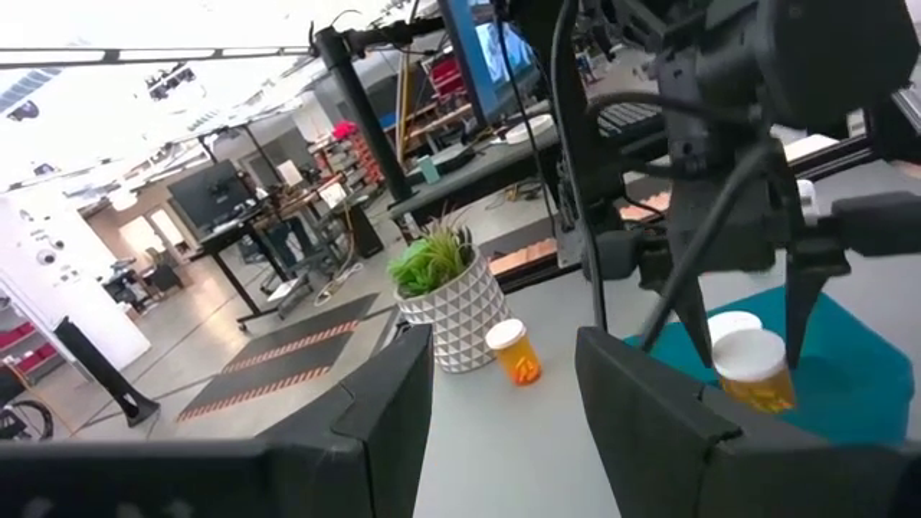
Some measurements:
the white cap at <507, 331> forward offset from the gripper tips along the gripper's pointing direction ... 37 cm.
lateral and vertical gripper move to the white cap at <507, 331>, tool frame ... 4 cm to the right, 19 cm down.
